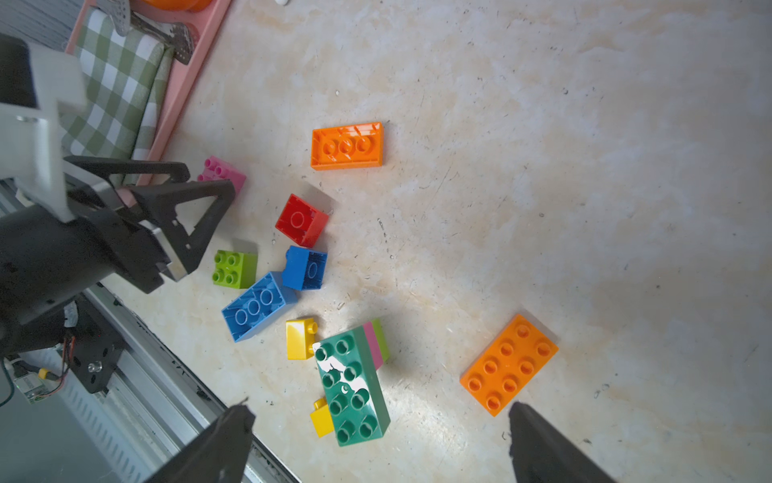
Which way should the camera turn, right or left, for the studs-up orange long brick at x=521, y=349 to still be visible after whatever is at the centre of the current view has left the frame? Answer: right
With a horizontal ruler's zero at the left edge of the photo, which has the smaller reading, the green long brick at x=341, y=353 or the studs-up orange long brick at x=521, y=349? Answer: the green long brick
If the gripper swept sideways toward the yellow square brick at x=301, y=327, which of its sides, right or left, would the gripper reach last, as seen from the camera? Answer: left
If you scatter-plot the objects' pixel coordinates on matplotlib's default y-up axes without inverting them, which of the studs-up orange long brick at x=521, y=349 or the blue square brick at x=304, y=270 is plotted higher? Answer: the studs-up orange long brick
